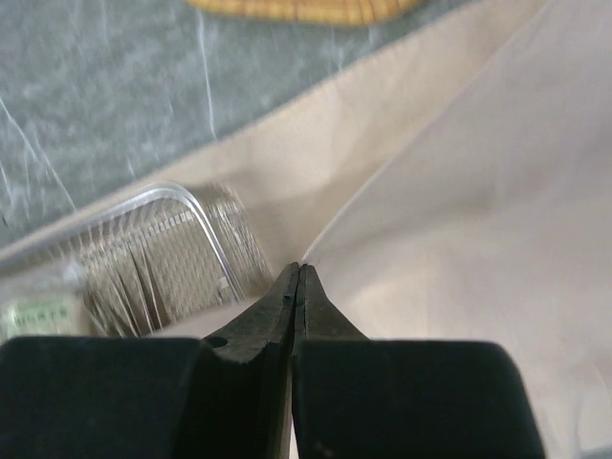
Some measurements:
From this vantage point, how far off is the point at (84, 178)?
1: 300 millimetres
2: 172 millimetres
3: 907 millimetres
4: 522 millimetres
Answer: 1
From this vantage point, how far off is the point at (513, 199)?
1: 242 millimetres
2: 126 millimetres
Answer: 1
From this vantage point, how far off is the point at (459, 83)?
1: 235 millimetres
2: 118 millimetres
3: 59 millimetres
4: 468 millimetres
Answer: 1
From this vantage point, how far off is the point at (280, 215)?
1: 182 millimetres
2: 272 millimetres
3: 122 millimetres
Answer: 2
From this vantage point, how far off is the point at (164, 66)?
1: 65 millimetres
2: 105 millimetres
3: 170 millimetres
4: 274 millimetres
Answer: 4
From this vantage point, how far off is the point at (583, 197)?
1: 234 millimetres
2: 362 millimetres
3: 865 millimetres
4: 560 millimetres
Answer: 1
